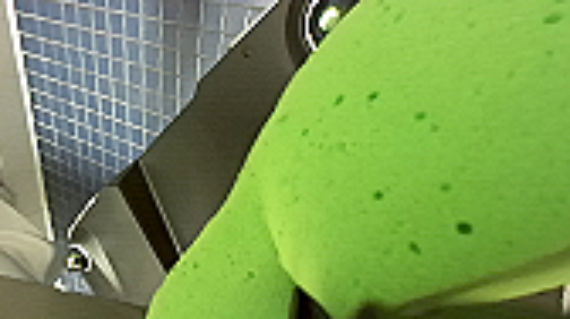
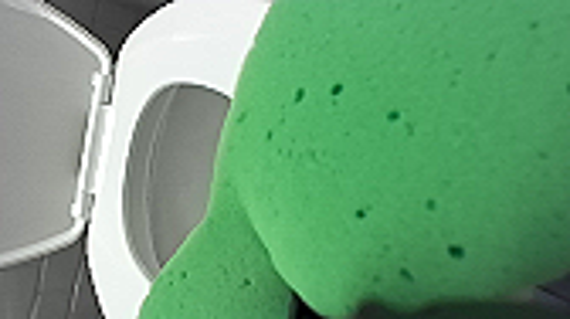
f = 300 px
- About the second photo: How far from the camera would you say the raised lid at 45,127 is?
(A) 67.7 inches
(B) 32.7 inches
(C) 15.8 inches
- C
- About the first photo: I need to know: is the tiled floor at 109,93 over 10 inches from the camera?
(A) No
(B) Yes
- B
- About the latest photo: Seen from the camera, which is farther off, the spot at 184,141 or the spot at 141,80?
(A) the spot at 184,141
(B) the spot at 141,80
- A
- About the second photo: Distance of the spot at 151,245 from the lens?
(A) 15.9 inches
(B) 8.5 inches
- A
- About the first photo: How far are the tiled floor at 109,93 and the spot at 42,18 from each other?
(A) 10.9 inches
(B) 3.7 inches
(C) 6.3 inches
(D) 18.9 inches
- A
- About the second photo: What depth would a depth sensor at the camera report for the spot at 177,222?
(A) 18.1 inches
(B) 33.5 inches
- A
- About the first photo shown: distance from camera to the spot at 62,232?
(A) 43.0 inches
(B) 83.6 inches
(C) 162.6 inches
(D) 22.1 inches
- A
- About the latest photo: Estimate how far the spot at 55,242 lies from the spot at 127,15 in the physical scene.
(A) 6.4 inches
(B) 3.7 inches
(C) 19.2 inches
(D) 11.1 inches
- C
